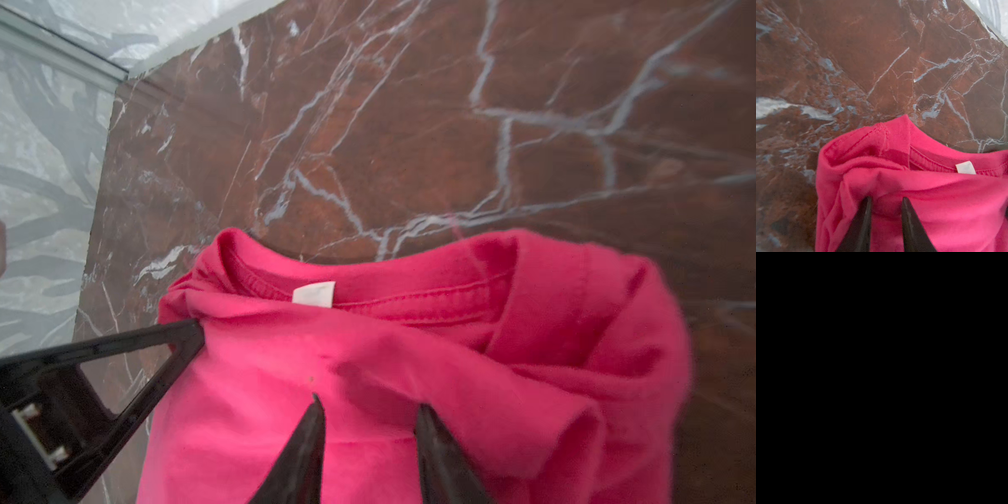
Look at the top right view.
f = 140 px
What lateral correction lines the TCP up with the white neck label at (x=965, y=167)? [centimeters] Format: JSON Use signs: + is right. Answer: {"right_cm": 7.9}
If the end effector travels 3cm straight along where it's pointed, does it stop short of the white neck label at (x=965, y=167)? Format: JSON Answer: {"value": true}
